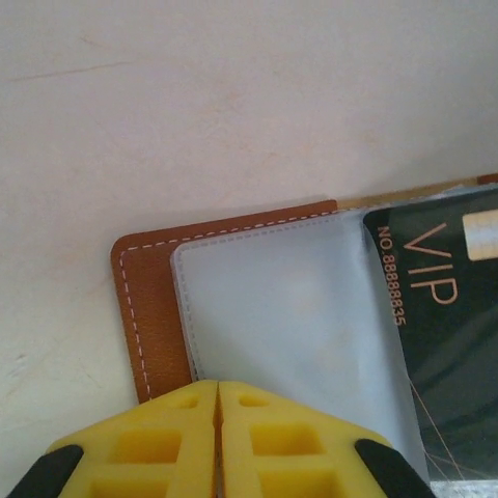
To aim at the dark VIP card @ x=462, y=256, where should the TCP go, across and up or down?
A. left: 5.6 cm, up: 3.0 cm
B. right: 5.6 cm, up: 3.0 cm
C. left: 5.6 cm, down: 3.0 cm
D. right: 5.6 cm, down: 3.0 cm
B

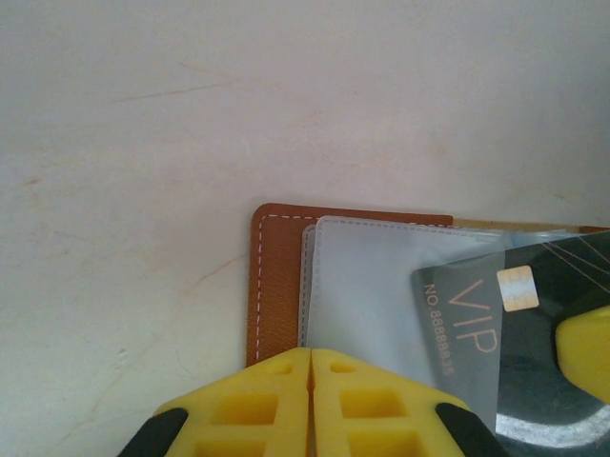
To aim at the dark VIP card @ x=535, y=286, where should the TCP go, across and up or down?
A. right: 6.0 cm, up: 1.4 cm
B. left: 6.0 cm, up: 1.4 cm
A

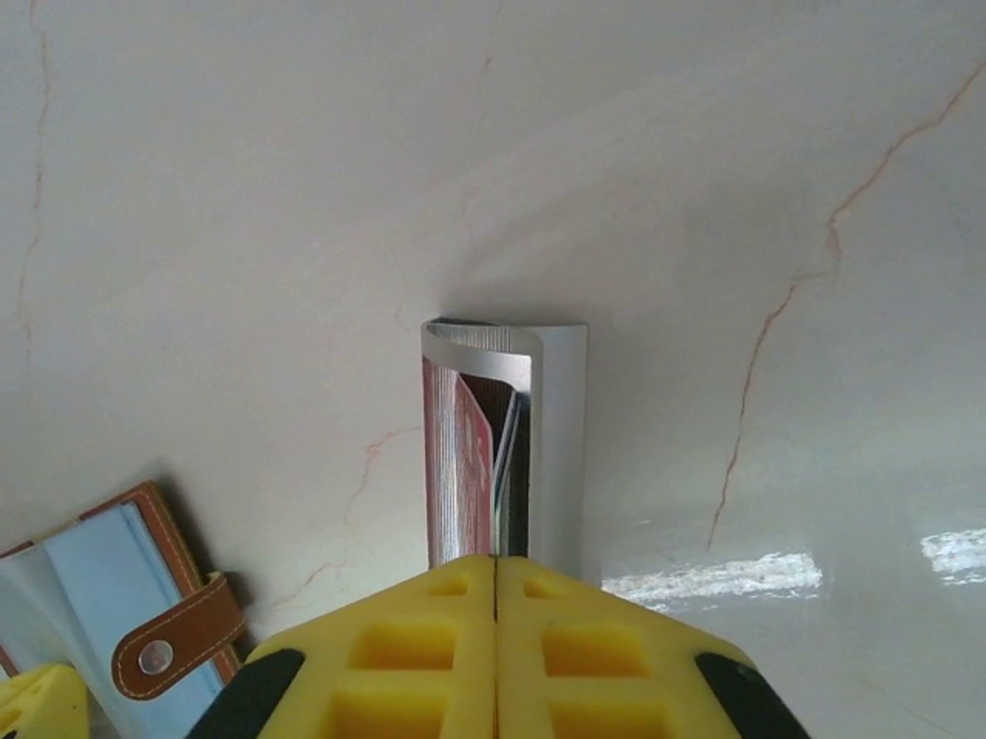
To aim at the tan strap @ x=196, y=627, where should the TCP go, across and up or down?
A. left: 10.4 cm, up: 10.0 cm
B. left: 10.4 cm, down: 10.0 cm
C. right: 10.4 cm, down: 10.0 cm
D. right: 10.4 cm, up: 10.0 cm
B

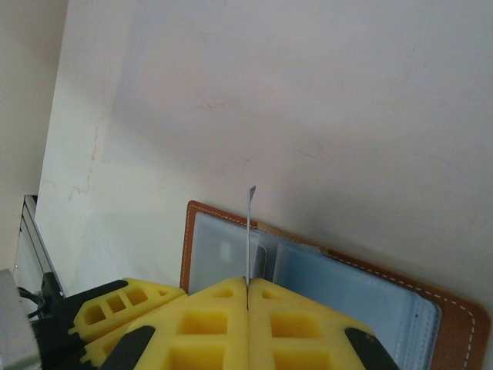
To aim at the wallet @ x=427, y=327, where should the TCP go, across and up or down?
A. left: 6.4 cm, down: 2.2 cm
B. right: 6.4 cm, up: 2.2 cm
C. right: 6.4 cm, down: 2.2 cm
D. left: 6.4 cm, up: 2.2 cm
C

